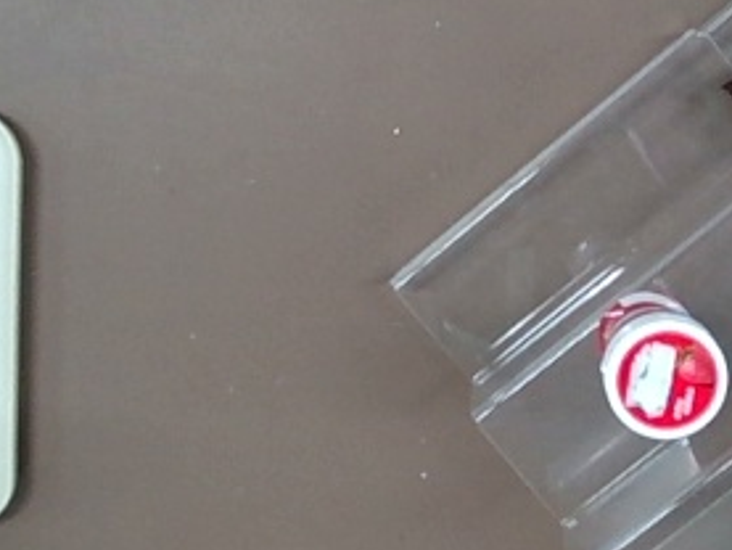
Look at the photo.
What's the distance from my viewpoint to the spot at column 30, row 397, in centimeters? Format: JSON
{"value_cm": 67.4}
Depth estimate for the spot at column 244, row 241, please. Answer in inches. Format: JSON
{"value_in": 24.9}
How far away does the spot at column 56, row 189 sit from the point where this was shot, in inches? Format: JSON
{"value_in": 25.5}
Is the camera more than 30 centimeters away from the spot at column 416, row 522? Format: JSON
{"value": true}
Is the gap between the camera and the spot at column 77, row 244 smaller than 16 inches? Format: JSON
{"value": false}
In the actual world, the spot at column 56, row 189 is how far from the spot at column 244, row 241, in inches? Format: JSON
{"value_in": 4.5}
